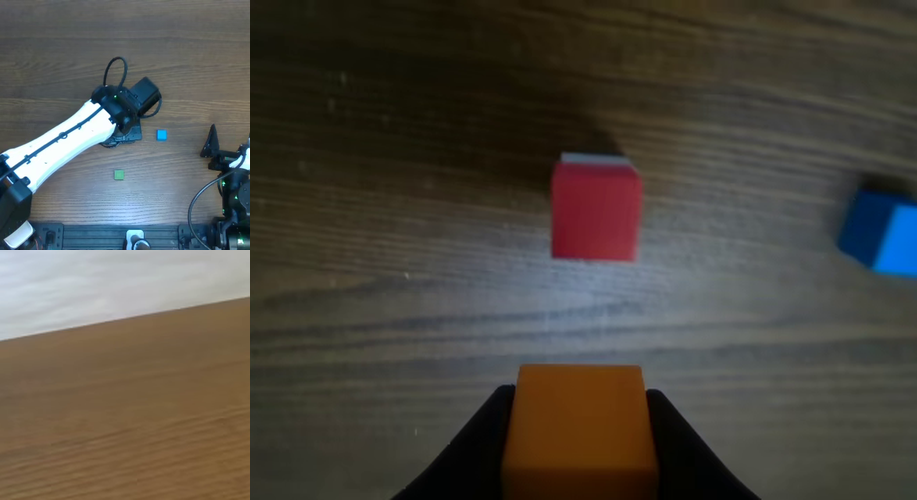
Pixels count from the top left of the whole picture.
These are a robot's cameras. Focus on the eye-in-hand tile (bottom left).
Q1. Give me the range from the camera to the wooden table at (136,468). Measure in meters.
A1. 0.372

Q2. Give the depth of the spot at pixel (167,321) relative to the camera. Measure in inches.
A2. 24.4

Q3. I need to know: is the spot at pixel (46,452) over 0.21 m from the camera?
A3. yep

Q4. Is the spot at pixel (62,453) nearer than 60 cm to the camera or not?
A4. yep

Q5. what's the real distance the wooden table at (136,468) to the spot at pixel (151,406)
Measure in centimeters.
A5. 9.3

